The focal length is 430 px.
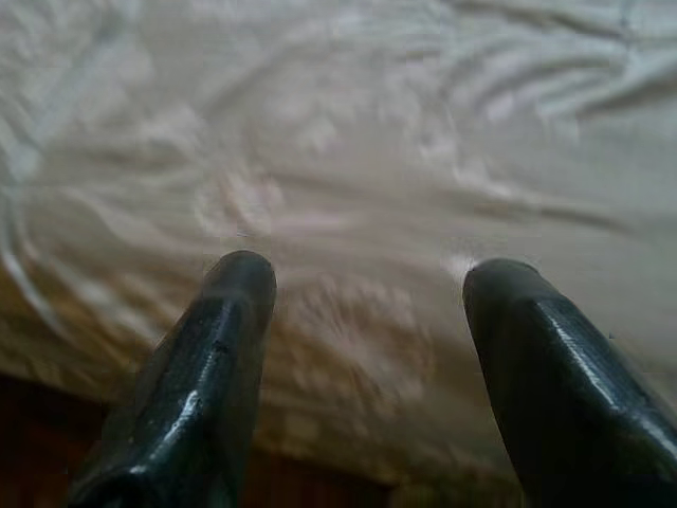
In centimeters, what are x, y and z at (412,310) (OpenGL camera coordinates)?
(4.3, -3.2, -24.4)

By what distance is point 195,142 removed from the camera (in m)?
0.30

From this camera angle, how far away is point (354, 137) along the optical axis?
0.30 m

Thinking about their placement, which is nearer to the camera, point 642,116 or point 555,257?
point 555,257

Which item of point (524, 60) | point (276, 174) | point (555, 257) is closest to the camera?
point (555, 257)

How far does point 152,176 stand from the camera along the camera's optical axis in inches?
11.41

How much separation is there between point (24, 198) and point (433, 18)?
0.35m

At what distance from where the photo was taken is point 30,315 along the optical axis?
0.28 meters

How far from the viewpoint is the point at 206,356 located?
0.06m

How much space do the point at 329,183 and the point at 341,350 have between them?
4.31 inches

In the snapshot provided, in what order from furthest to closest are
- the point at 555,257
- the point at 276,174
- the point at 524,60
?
the point at 524,60
the point at 276,174
the point at 555,257

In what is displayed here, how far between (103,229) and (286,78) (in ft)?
0.58

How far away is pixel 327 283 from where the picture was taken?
253 millimetres

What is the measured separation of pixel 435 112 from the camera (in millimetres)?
313

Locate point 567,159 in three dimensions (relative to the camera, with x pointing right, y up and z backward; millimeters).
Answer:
(158, 65, -288)

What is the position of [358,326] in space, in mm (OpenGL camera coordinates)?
(12, -42, -247)

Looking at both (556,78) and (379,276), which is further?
(556,78)

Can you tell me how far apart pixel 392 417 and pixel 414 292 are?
7.8 centimetres

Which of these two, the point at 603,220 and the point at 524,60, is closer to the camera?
the point at 603,220

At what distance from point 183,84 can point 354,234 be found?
0.626ft

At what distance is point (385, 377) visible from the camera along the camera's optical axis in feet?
0.81

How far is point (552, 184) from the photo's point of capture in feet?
0.91

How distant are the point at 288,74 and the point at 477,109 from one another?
0.490 feet
